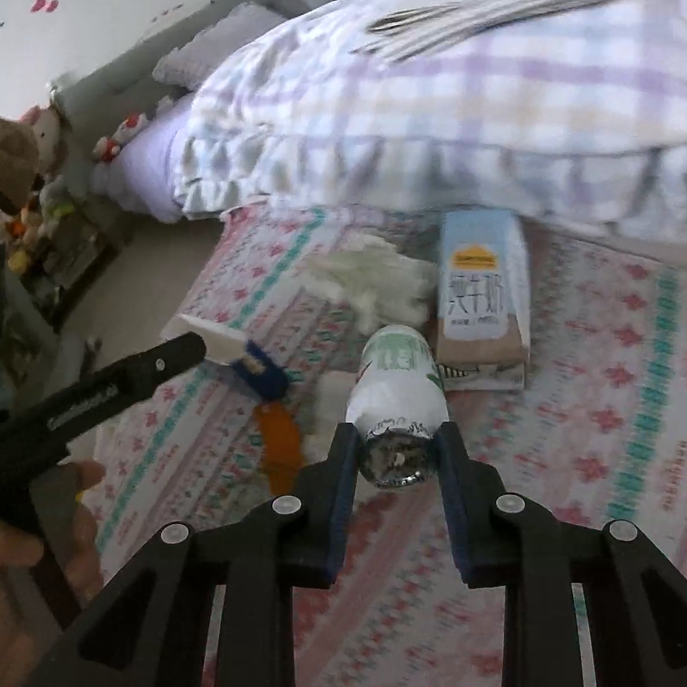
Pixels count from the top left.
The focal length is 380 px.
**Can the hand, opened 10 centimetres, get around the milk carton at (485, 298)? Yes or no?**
Yes.

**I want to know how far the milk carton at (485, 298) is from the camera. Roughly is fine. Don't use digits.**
Twenty centimetres.

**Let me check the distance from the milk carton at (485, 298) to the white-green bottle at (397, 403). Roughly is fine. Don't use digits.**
Ten centimetres.

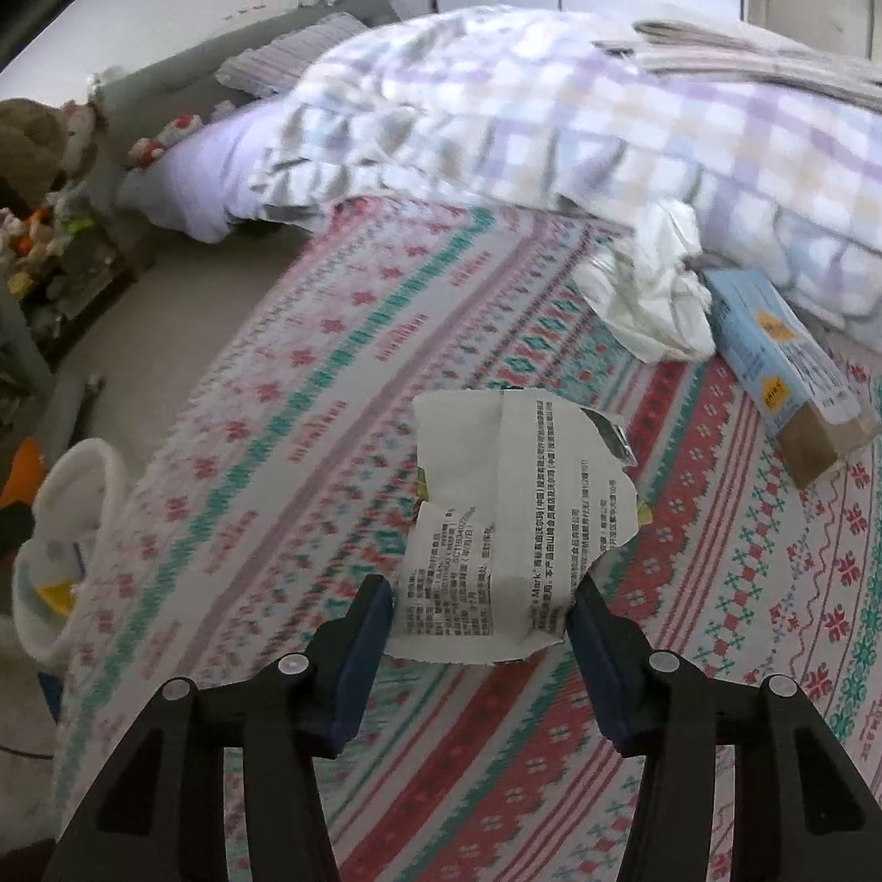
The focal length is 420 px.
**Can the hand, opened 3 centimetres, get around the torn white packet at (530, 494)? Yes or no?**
No.

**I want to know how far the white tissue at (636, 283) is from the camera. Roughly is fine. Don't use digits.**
Seventeen centimetres.

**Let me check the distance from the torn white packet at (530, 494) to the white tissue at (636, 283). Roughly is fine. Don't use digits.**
Thirteen centimetres.

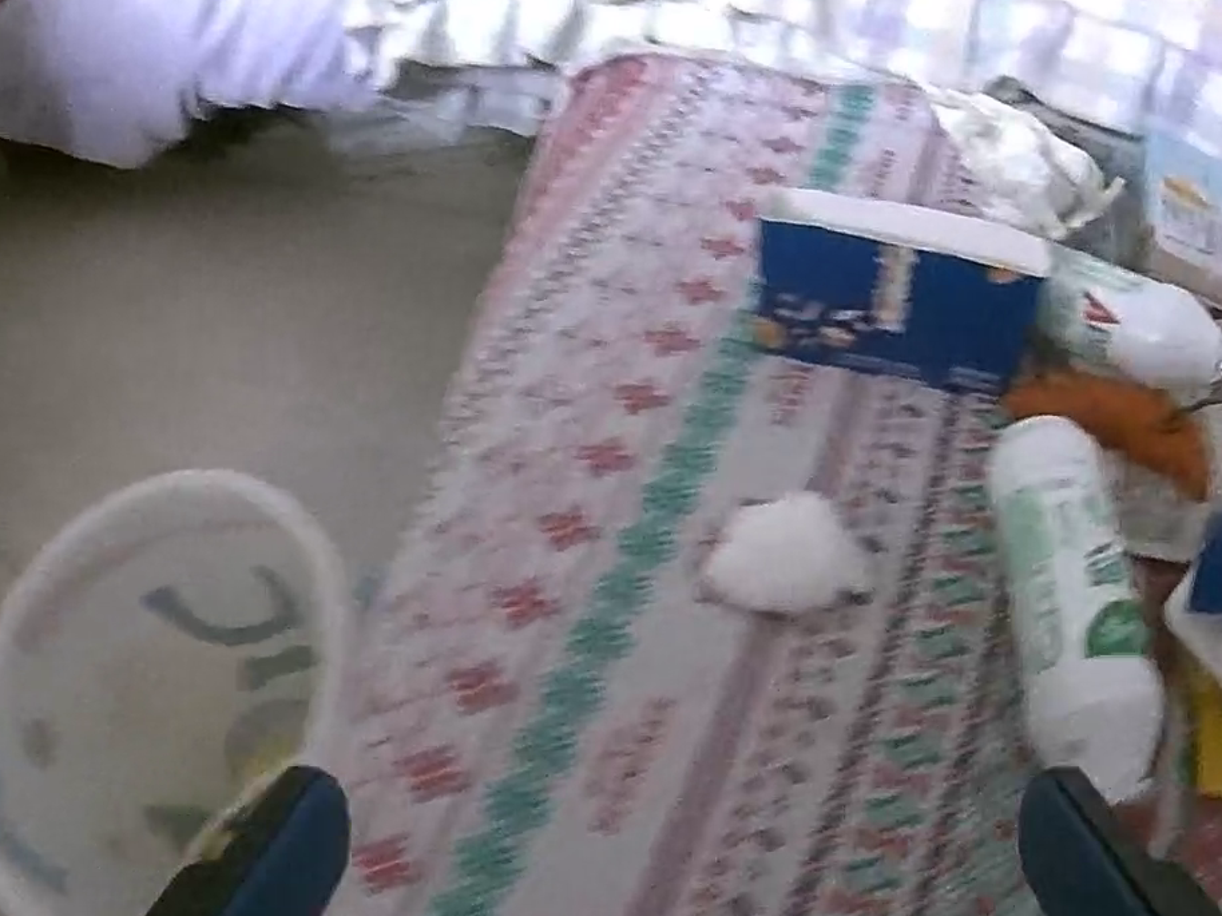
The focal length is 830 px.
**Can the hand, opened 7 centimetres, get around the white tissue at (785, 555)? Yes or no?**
Yes.

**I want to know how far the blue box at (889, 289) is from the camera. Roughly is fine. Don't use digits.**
Twenty-four centimetres.

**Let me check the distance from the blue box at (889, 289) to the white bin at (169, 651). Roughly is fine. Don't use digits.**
Thirty-four centimetres.

